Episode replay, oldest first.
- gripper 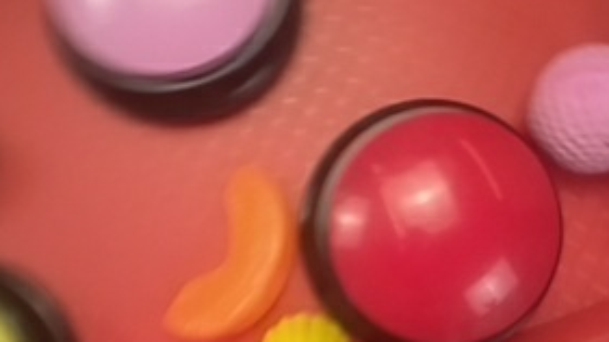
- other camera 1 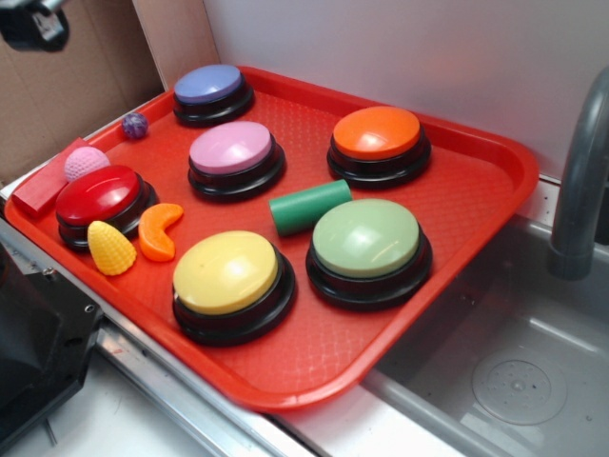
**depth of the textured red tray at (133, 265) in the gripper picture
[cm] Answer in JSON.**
{"result_cm": 24.4}

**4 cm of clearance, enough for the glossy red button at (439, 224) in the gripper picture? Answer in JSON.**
{"result": false}

